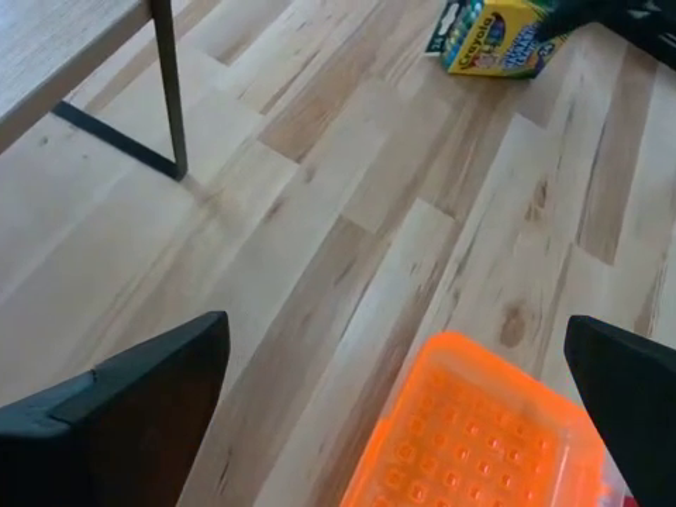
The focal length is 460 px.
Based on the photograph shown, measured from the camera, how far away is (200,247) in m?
0.299

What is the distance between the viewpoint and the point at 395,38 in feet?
1.353

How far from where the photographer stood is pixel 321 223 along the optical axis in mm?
324

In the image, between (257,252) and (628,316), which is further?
(628,316)

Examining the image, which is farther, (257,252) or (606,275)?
(606,275)

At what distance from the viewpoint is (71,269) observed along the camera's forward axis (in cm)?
27.7

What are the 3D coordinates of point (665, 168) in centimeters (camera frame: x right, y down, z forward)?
(32.9, -8.6, 43.5)

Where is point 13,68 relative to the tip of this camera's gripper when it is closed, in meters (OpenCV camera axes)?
(-0.121, -0.079, 0.043)

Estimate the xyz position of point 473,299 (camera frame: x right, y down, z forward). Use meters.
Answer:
(0.100, 0.034, 0.328)

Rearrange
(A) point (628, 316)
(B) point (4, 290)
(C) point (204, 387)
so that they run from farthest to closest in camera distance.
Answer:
(A) point (628, 316), (B) point (4, 290), (C) point (204, 387)

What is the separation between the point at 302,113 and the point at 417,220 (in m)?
0.122

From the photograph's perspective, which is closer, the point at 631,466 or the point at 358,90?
the point at 631,466

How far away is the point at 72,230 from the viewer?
286mm

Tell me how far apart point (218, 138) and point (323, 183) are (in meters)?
0.080

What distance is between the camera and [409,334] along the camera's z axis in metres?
0.307

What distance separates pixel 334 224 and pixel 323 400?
0.120 metres

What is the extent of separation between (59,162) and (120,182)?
0.038m

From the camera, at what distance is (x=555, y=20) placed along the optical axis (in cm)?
36.7

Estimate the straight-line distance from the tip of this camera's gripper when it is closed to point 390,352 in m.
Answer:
0.197

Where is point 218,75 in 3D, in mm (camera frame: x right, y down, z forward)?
(-90, -135, 352)

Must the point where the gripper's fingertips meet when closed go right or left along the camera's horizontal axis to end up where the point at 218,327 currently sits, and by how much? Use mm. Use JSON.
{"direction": "left", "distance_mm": 43}

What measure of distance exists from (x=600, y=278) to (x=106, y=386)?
1.266ft

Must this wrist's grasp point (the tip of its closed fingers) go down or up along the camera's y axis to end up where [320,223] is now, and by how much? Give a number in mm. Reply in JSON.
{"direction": "up", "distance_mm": 41}

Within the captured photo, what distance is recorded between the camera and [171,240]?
0.297 m

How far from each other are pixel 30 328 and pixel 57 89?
15.9 centimetres

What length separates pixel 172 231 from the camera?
29.9cm

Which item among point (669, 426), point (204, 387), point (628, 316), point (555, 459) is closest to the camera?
point (669, 426)
